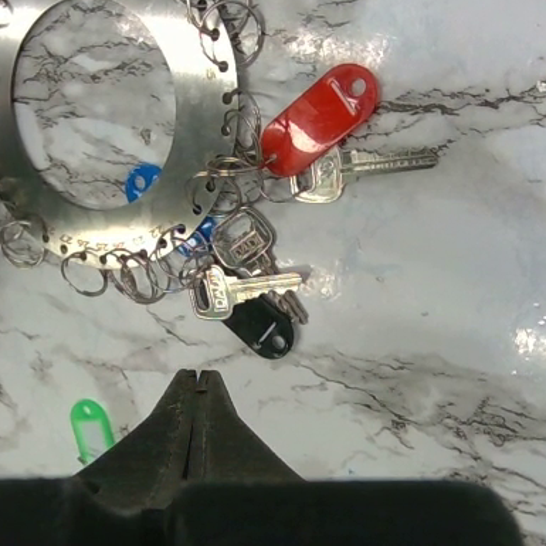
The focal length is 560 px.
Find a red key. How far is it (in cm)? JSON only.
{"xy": [339, 102], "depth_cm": 19.5}
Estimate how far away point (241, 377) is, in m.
0.252
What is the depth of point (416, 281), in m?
0.207
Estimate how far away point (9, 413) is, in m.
0.325
